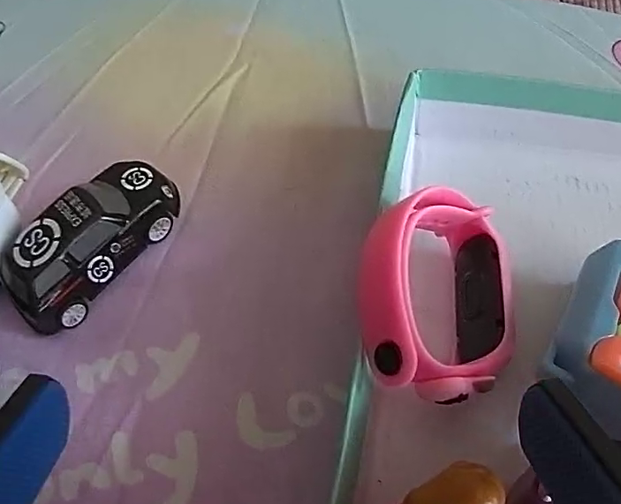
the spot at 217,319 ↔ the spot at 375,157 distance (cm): 9
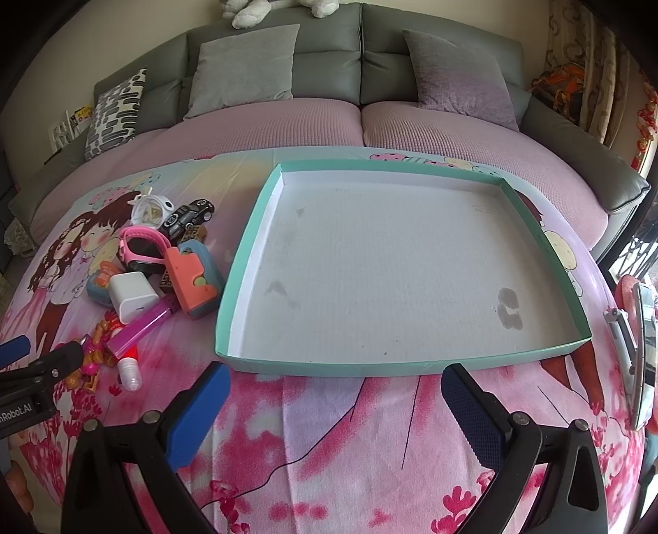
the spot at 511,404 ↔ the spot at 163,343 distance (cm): 27
